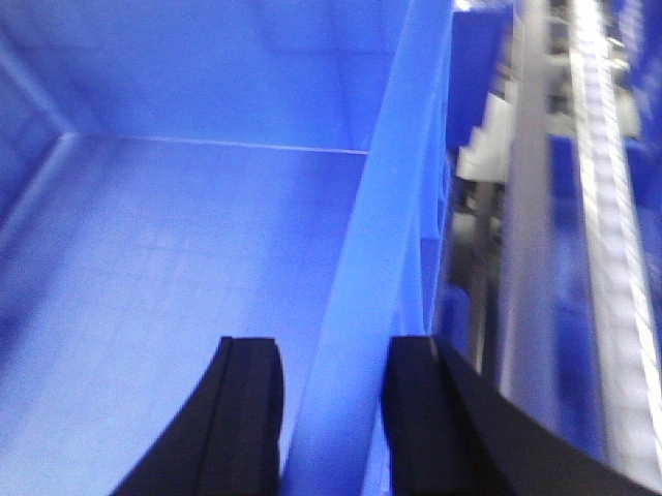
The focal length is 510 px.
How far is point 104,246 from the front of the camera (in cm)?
33.5

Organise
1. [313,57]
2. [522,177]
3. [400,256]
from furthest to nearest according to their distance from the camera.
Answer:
[522,177]
[313,57]
[400,256]

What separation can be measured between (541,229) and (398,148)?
1.051 ft

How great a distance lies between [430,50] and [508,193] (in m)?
0.293

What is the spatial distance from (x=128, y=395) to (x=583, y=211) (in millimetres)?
410

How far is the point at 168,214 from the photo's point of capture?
0.346 meters

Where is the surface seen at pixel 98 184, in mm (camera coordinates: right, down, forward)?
(-165, -33, 370)

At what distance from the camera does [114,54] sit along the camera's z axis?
0.317 meters

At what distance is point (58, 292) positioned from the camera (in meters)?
0.324

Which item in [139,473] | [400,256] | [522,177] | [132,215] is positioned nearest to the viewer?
[139,473]

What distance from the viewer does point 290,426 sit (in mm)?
303

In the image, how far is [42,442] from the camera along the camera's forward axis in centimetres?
27.5

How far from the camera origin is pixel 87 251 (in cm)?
33.6

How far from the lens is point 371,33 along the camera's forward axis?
0.262 metres

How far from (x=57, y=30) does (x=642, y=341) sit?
44.9 cm

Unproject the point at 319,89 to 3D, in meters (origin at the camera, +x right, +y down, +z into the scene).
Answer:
(-0.005, -0.082, 0.297)

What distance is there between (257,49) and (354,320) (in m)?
0.216

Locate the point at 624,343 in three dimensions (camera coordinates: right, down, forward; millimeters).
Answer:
(217, 84, 376)

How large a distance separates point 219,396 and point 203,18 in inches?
9.47

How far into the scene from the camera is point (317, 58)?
28.2 cm

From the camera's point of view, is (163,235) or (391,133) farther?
(163,235)

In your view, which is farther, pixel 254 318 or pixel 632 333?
pixel 632 333
